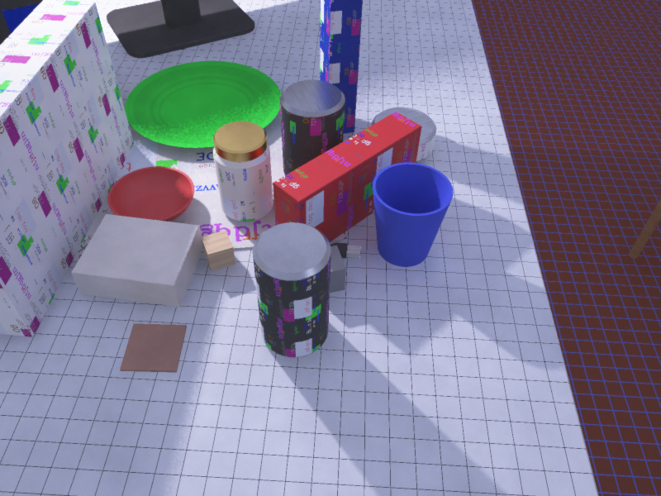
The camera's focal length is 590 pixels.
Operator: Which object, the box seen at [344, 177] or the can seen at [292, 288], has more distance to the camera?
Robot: The box.
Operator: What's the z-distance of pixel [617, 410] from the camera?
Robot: 154.5 cm.
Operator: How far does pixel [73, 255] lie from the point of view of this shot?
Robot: 63.5 cm.
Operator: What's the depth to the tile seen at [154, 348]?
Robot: 56.3 cm.
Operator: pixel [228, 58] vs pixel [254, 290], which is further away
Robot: Pixel [228, 58].
